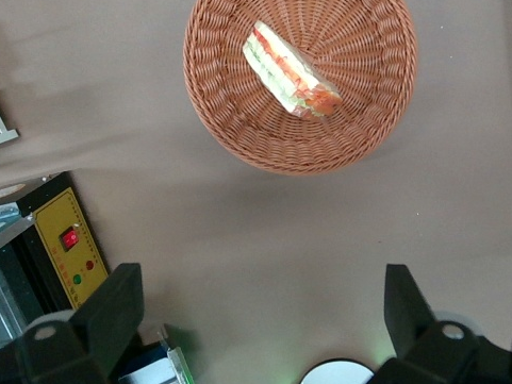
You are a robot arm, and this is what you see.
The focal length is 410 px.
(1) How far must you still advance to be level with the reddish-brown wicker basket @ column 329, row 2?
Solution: Roughly 40.5 centimeters.
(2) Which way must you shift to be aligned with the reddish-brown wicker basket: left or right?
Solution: Going by the photo, right.
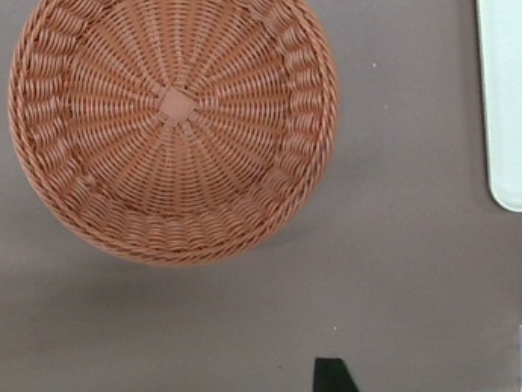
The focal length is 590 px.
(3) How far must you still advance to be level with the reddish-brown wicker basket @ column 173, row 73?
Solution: Roughly 41.0 centimeters.
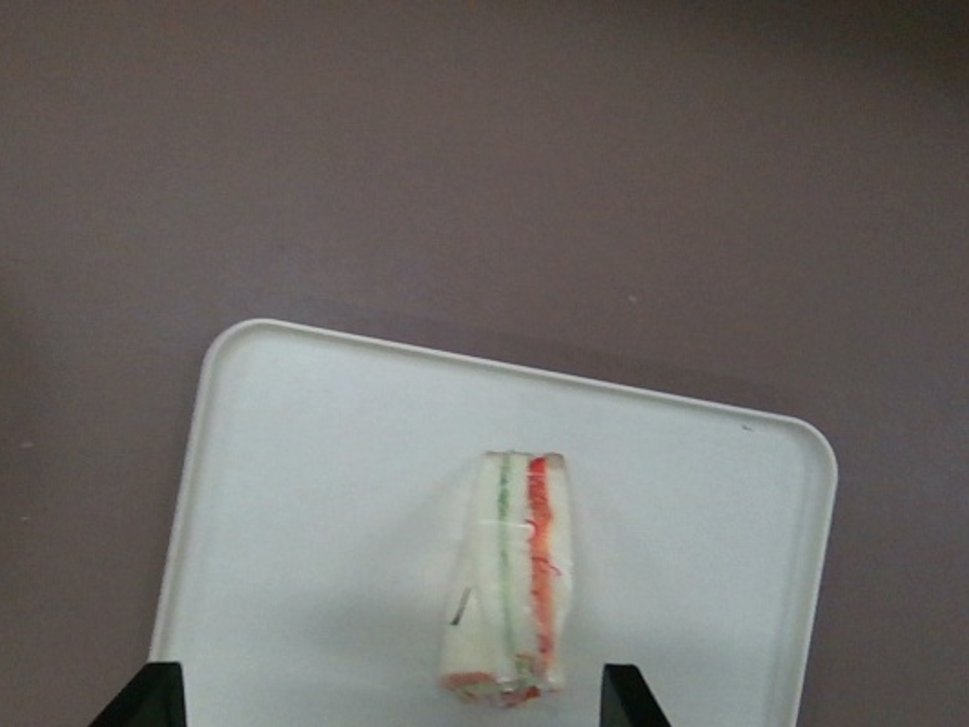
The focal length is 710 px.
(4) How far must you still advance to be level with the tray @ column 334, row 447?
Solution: Roughly 25.6 centimeters.
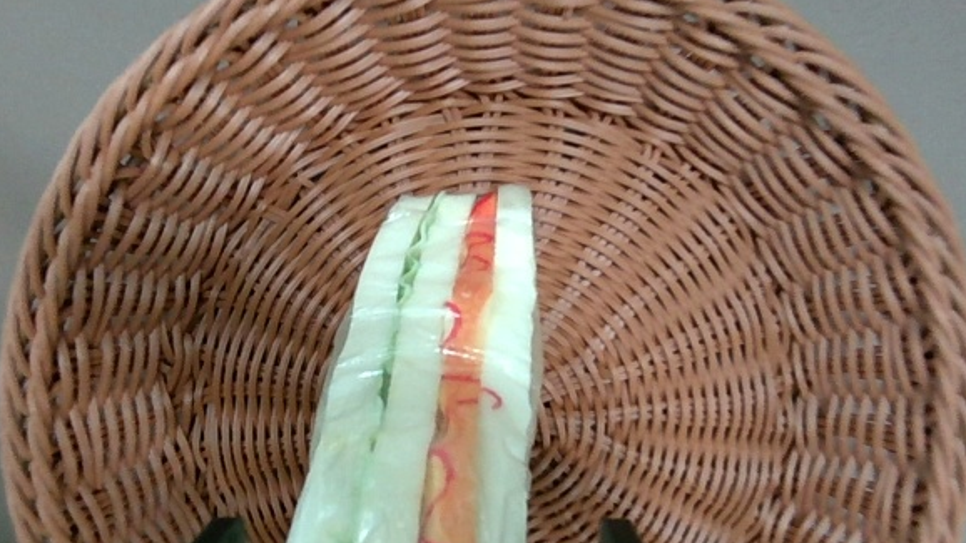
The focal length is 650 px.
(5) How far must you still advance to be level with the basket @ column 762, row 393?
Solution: Roughly 7.1 centimeters.
